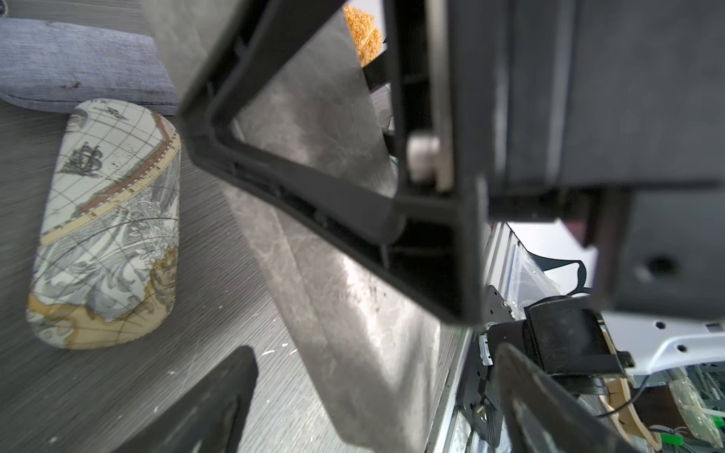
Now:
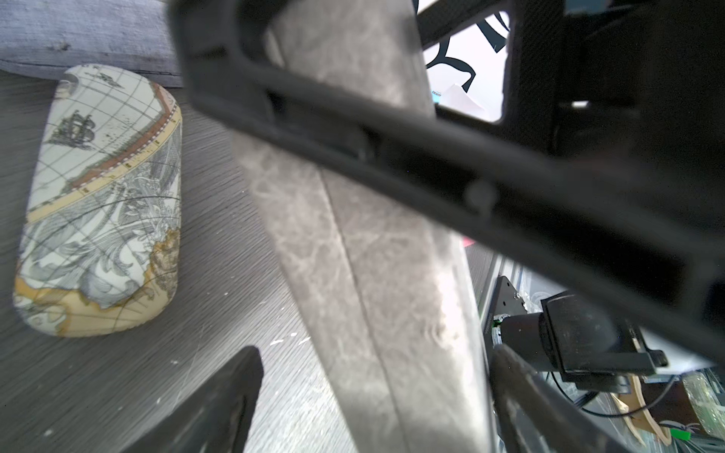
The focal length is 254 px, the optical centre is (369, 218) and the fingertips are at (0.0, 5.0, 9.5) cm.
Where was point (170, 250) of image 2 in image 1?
[168, 267]
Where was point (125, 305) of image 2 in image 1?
[128, 319]
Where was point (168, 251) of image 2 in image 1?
[167, 268]
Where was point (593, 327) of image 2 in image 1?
[566, 332]
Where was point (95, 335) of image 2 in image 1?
[99, 347]
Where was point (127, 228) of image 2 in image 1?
[130, 248]
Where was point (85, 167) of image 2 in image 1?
[93, 193]
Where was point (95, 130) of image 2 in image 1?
[102, 159]
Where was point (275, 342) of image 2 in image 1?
[266, 352]
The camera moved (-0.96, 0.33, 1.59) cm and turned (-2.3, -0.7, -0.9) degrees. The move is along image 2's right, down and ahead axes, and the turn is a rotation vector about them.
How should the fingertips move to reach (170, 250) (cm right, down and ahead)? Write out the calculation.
In image 1: (168, 267)
Lens distortion: small
With the camera's turn undone = (168, 267) rotated by (2.3, 0.7, 0.9) degrees = (174, 253)
Parallax in x = 174 - 170 = 4 px, too small to triangulate
Depth ≈ 15.0 cm
Right of the camera = (x - centre x) · depth / focal length = (170 - 369) · 15.0 / 254 = -11.8 cm
Down from the camera = (y - centre y) · depth / focal length = (250 - 218) · 15.0 / 254 = 1.9 cm
Offset = (right, down, depth) - fingertips = (-11.8, 1.9, 15.0) - (0.0, 5.0, 9.5) = (-11.8, -3.1, 5.5) cm
Between the fingers? no
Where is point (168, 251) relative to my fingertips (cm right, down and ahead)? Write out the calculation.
In image 1: (167, 268)
Lens distortion: small
With the camera's turn undone = (167, 268) rotated by (2.3, 0.7, 0.9) degrees = (173, 254)
Parallax in x = 173 - 168 = 5 px, too small to triangulate
Depth ≈ 14.9 cm
Right of the camera = (x - centre x) · depth / focal length = (168 - 369) · 14.9 / 254 = -11.8 cm
Down from the camera = (y - centre y) · depth / focal length = (251 - 218) · 14.9 / 254 = 1.9 cm
Offset = (right, down, depth) - fingertips = (-11.8, 1.9, 14.9) - (0.0, 5.0, 9.5) = (-11.8, -3.1, 5.4) cm
Between the fingers? no
